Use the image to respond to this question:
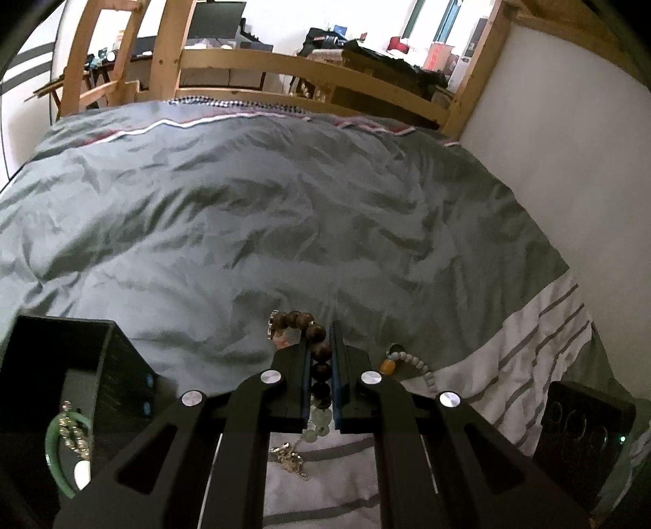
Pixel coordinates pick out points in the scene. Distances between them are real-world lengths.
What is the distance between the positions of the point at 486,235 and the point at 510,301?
145 millimetres

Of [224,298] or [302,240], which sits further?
[302,240]

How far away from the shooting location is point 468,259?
0.329 metres

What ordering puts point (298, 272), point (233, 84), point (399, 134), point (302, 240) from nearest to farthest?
point (298, 272) < point (302, 240) < point (399, 134) < point (233, 84)

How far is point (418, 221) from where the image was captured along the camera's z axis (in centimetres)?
36.0

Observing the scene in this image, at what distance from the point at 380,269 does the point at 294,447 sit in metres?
0.207

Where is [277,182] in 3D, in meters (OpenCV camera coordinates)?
(-0.060, -0.118, 0.317)

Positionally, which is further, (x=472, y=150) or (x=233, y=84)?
(x=233, y=84)

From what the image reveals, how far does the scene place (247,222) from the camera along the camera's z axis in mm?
261

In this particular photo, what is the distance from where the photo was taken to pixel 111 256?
0.604ft

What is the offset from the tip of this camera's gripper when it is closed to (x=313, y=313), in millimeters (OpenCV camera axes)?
(-8, 3, 90)

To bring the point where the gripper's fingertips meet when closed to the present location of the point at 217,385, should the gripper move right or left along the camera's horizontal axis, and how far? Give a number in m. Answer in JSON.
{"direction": "left", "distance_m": 0.075}

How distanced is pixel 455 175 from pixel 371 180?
30.2 centimetres

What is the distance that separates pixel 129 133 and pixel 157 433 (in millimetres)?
504

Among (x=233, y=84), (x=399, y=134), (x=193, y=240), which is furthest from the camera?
(x=233, y=84)

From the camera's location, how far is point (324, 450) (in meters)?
0.150

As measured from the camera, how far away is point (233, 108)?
1.371ft

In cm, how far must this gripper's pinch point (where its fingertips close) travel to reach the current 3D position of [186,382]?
10.6

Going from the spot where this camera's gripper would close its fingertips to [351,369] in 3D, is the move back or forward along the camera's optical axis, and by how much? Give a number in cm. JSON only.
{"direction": "back", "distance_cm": 4.6}

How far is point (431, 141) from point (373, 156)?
238 millimetres

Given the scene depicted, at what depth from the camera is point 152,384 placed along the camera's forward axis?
13.0 cm

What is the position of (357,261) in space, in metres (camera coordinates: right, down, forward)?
(0.040, -0.010, 0.291)

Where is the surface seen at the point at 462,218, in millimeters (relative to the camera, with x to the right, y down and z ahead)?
(271, -101, 426)

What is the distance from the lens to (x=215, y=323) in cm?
17.7

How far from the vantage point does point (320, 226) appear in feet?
1.009

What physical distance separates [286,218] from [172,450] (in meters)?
0.271
